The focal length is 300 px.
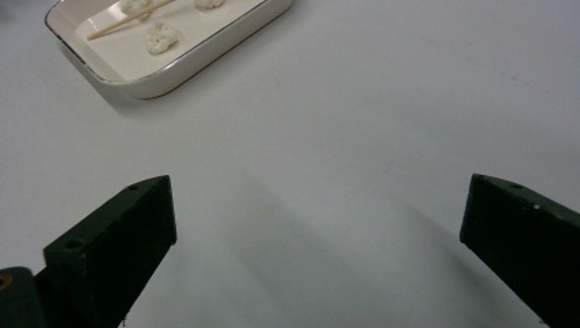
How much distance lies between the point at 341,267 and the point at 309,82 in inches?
3.90

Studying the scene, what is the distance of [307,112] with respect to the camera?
15.0 cm

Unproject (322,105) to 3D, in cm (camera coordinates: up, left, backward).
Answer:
(2.9, -1.7, -15.2)

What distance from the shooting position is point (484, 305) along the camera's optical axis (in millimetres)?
94

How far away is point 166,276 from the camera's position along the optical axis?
4.48 inches

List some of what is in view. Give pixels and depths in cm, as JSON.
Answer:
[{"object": "dish", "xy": [199, 64], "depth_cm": 17.7}]

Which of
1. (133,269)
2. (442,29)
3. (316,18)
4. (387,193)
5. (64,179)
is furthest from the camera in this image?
(316,18)

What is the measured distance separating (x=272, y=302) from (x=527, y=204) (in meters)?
0.08

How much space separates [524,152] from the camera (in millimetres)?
121

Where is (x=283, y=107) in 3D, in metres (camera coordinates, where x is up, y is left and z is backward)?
(0.029, 0.003, -0.155)

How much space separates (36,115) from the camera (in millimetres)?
183

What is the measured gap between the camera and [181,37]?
20.2 cm

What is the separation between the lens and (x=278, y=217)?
4.75 inches

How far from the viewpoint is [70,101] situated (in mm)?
185

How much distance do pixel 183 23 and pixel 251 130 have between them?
118 millimetres

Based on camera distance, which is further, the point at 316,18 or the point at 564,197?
the point at 316,18

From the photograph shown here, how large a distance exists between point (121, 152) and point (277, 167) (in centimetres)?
8.5

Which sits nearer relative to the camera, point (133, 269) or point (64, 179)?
point (133, 269)
